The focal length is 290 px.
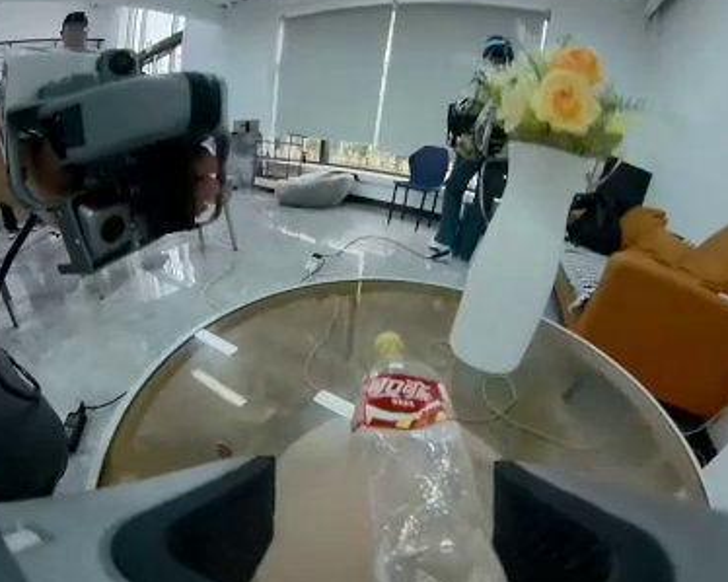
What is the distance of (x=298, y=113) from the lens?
3.987 m

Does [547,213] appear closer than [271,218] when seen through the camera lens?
Yes

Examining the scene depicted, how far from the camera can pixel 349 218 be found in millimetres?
2992

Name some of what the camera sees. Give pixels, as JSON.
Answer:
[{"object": "round tan mat", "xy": [322, 577]}]

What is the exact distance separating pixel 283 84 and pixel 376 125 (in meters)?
1.711

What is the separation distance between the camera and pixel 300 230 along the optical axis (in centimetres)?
244.6

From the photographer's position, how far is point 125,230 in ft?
0.537

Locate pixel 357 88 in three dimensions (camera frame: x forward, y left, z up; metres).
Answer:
(3.500, 0.111, 2.674)

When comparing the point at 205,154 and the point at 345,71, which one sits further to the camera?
the point at 345,71

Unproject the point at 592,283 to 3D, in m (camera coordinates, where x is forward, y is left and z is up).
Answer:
(1.018, -0.938, 0.047)

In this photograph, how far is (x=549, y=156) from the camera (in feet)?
0.721

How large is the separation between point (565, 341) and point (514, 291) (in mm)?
230

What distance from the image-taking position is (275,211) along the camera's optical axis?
3.040 m

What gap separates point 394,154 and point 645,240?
118.70 inches

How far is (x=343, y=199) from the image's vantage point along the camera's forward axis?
3.590 meters

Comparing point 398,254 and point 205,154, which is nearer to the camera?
point 205,154

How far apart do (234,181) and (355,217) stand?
2171 millimetres

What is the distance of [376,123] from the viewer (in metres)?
3.566
